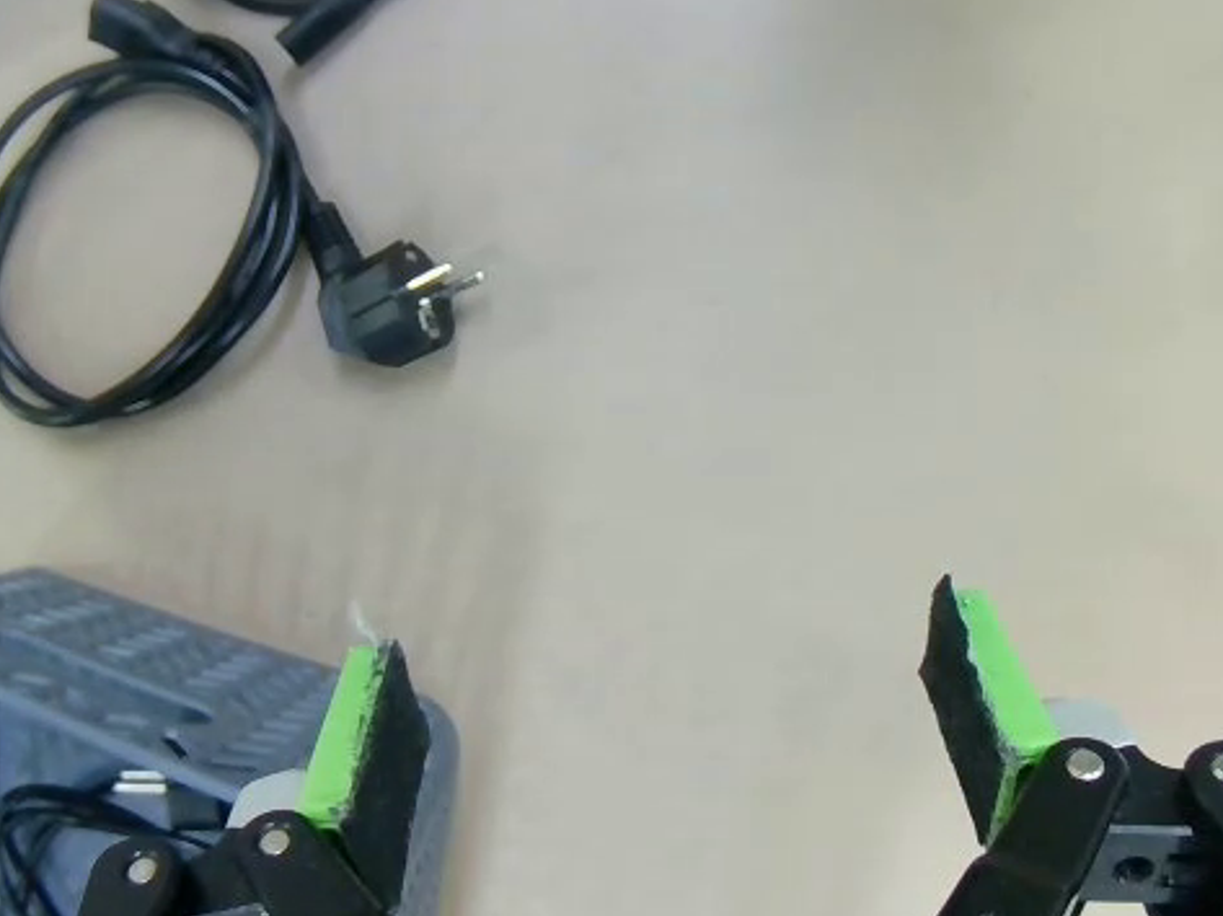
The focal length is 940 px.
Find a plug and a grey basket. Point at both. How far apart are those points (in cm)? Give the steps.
Plug: pixel (386, 304), depth: about 28.2 cm
Grey basket: pixel (94, 676), depth: about 22.2 cm
Difference across the image: about 13.2 cm
Depth difference = 28.2 - 22.2 = 6.0 cm
Straight-line distance = sqrt(difference across the image^2 + depth difference^2) = sqrt(13.2^2 + 6.0^2) = 14.5 cm
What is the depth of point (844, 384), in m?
0.32
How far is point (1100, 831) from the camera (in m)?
0.09
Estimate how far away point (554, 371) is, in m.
0.31
